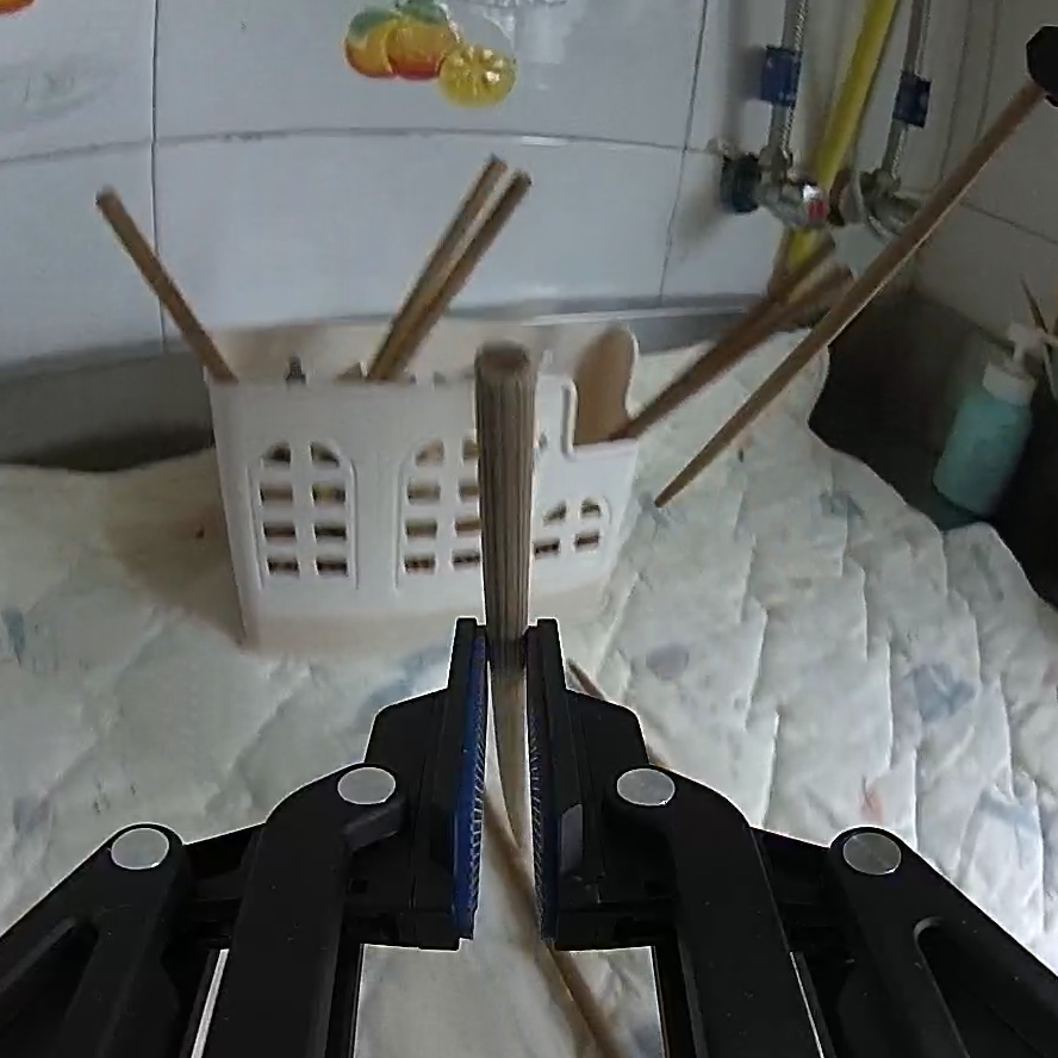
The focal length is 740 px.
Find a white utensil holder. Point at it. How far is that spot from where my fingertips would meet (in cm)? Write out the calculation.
Where the fingertips would meet: pixel (509, 648), depth ≈ 13.1 cm
White utensil holder: pixel (354, 521), depth ≈ 30.6 cm
Ahead = object depth - fingertip depth = 30.6 - 13.1 = 17.5 cm
Right of the fingertips ≈ -6.6 cm
Down from the fingertips ≈ -0.8 cm
Distance = √(ahead² + right² + down²) = √(17.5² + (-6.6)² + (-0.8)²) = 18.7 cm
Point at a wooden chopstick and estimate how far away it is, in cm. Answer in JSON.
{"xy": [194, 328], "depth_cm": 24.6}
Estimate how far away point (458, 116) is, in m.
0.378
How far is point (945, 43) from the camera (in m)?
0.501
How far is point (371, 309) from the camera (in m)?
0.416
